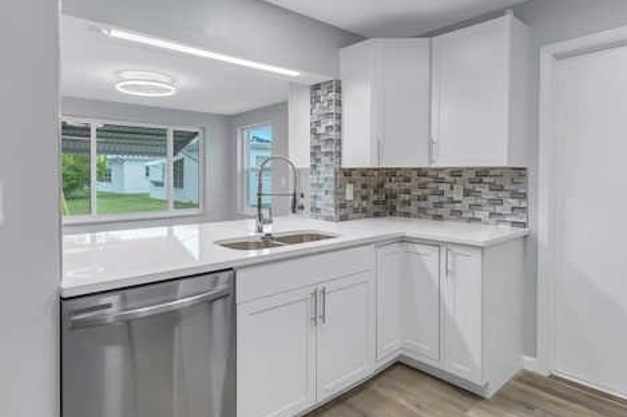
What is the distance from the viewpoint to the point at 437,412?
218cm

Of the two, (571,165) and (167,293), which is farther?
(571,165)

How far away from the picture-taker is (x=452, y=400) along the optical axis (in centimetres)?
229

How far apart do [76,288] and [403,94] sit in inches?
91.7

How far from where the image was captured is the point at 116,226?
5934mm

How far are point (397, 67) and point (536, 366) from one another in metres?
2.25

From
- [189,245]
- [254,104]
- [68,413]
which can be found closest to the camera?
[68,413]

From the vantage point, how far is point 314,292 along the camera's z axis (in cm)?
209

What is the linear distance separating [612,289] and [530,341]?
62cm

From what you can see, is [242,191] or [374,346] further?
[242,191]

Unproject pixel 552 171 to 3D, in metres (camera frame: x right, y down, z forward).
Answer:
(1.54, -0.24, 2.46)

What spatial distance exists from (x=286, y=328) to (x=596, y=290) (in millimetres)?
1889

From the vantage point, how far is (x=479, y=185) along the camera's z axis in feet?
9.35

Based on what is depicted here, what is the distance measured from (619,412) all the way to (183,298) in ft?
7.86

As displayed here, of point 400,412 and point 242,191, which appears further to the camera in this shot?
point 242,191

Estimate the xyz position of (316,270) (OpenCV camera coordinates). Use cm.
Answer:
(2, 32, 210)

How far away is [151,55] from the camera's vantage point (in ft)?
11.4

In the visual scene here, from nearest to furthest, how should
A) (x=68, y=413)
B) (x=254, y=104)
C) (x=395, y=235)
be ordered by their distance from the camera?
(x=68, y=413) → (x=395, y=235) → (x=254, y=104)

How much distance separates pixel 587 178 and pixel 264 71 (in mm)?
2212

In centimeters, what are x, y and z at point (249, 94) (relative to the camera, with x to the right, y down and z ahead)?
(-81, -147, 503)

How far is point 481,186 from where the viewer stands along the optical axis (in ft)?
9.29

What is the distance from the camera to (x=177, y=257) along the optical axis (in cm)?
181

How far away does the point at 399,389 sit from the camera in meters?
2.43
